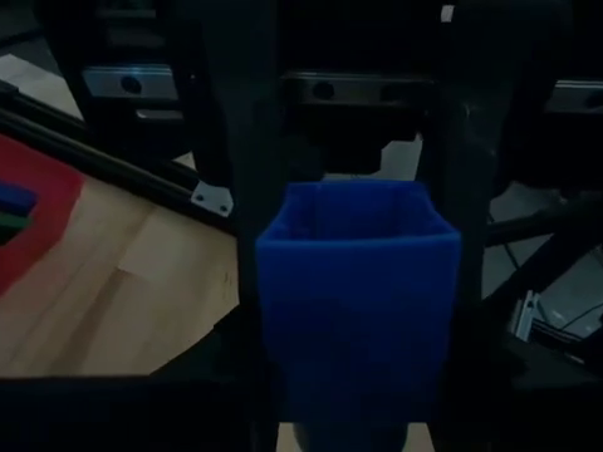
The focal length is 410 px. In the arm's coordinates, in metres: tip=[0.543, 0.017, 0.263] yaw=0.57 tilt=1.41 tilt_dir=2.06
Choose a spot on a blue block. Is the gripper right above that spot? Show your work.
Blue block: at (4, 196)
Going straight down, the gripper lands at: (350, 300)
Gap right in the picture ≈ -0.215 m
Gap up in the picture ≈ 0.233 m
Picture right, in the arm's axes = (cos(yaw), sin(yaw)) = (cos(0.57), sin(0.57)) = (0.842, 0.540)
Picture up, in the arm's axes = (-sin(yaw), cos(yaw)) = (-0.540, 0.842)
Move = gap right × picture right + gap up × picture up = -0.215 × (0.842, 0.540) + 0.233 × (-0.540, 0.842) = (-0.307, 0.080) m
Goal = tip + move = (0.543, 0.017) + (-0.307, 0.080) = (0.236, 0.097) m
Distance to move = √((-0.307)² + 0.080²) = 0.317 m
Lined up (within 0.02 m)? 0.317 ≥ 0.02, so no
